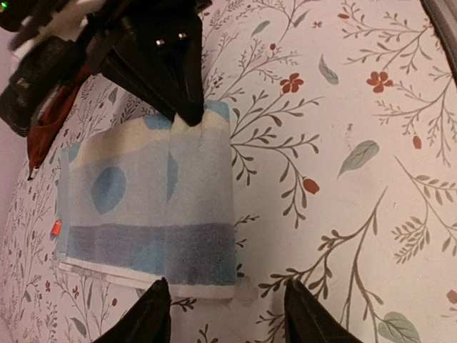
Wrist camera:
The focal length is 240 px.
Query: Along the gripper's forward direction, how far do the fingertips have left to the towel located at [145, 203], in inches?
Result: Around 3.2 in forward.
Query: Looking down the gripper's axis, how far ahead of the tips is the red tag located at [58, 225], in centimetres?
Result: Approximately 11.7 cm.
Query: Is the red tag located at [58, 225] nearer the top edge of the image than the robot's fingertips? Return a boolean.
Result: True.
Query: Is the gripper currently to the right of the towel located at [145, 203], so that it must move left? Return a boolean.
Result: True
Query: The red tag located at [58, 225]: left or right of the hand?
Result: Easy: left.
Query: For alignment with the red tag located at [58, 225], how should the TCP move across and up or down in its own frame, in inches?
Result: Go 7.7 in left and 2.8 in down.
